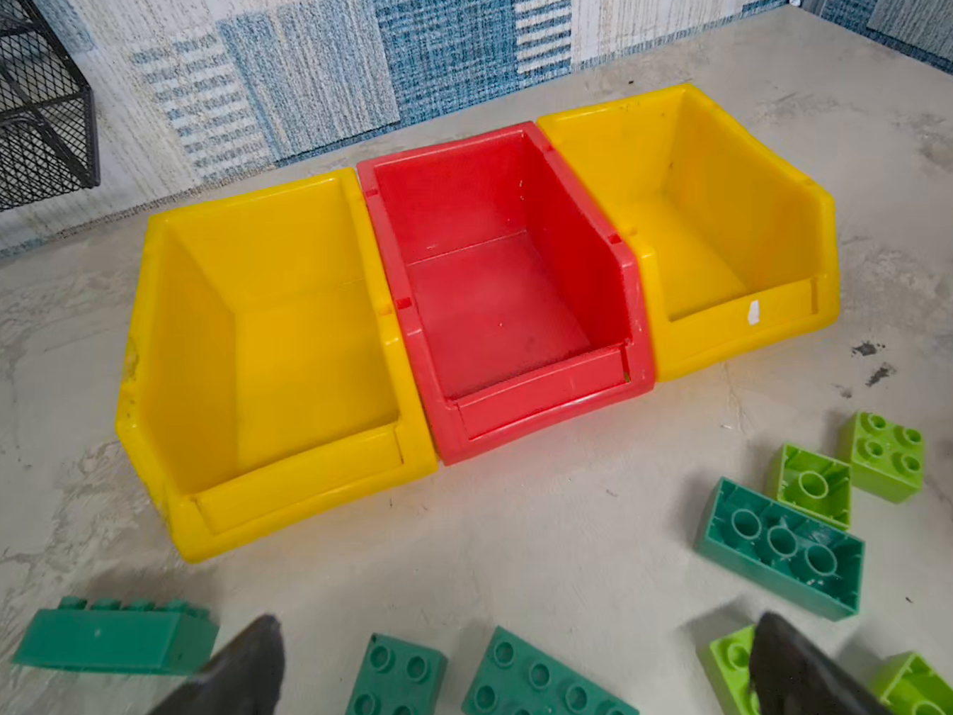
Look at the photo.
(1) Which side of centre, right or left, is the only one the yellow bin at (724,222) is present in? Return JSON.
Solution: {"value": "right"}
(2) If the yellow bin at (724,222) were nudged away from the picture's centre line, which way would it travel, right or left? Return JSON.
Solution: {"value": "right"}
(3) Which side of the frame should the arm head for if it wants to avoid the small teal brick at (757,538): left or right? Return JSON.
Solution: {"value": "left"}
(4) Does the small teal brick at (757,538) come after or before the image centre in a right-to-left scan? Return JSON.
Solution: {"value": "before"}
